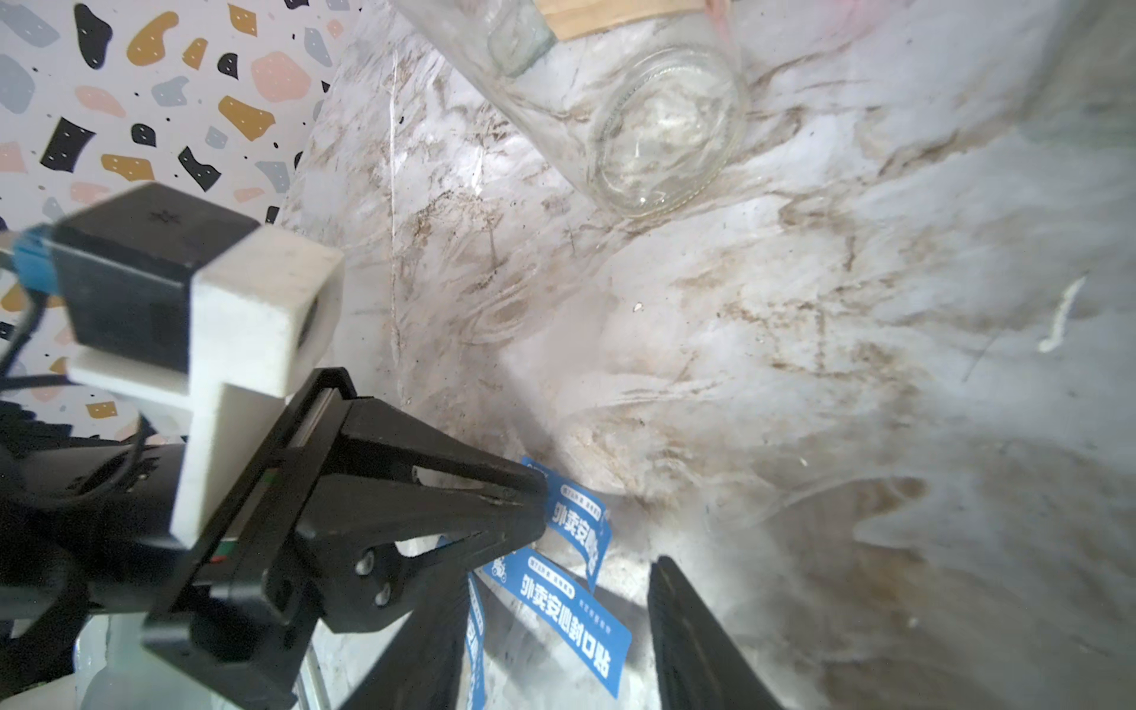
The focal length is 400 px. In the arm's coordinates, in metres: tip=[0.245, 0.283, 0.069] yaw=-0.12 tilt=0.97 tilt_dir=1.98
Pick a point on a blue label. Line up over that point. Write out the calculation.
Blue label: at (534, 580)
Going straight down, the gripper lands at: (656, 555)
Offset right in the image ≈ -0.053 m
Offset up in the image ≈ -0.011 m
Image right, in the arm's axes = (cos(yaw), sin(yaw)) = (cos(-0.12), sin(-0.12)) = (0.993, -0.120)
Image up, in the arm's axes = (-sin(yaw), cos(yaw)) = (0.120, 0.993)
Move = offset right × image right + offset up × image up = -0.053 × (0.993, -0.120) + (-0.011) × (0.120, 0.993) = (-0.054, -0.005) m
New position = tip + move = (0.245, 0.283) + (-0.054, -0.005) = (0.191, 0.278) m
Distance to move = √((-0.054)² + (-0.005)²) = 0.054 m
Already lined up (within 0.02 m)? 0.054 ≥ 0.02, so no
